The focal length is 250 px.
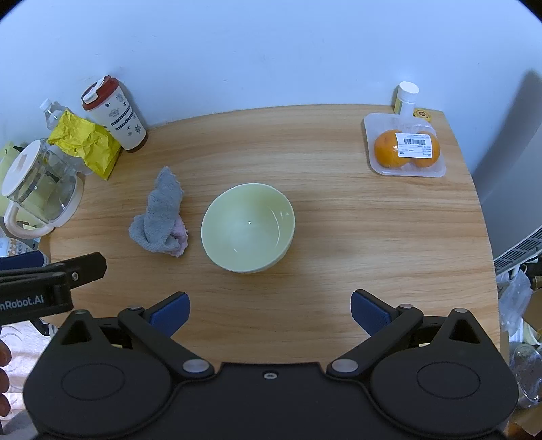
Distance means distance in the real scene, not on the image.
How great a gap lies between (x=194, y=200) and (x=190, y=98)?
0.23 m

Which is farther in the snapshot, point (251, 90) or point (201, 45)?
point (251, 90)

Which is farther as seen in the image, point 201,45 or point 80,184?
point 80,184

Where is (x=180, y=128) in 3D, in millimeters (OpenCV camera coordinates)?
(-205, -235, 495)

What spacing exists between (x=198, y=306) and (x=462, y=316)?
32.7 cm

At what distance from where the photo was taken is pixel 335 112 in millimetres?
439

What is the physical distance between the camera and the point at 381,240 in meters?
0.33

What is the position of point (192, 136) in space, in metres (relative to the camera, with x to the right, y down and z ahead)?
(-0.168, -0.203, 0.475)

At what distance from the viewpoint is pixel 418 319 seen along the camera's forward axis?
0.253 feet

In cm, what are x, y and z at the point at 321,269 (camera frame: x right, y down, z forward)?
(6.5, 4.6, 33.1)

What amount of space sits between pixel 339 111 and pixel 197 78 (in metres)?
0.28

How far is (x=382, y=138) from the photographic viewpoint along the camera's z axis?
34.0cm

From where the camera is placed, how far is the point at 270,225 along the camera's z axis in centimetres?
32.3

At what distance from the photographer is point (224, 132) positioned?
46.3 centimetres

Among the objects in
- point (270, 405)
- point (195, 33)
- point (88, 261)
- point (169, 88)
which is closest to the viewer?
point (270, 405)

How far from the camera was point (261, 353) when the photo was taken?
11.82 inches

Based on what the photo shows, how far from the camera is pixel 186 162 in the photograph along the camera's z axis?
0.45 metres

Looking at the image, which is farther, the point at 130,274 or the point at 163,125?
the point at 163,125

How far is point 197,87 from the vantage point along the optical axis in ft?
1.39

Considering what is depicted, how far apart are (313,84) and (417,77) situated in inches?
8.12

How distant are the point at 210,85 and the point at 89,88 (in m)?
0.27

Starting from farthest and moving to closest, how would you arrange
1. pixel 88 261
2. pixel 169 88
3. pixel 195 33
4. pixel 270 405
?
pixel 169 88 → pixel 195 33 → pixel 88 261 → pixel 270 405

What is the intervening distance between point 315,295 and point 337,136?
0.28 meters
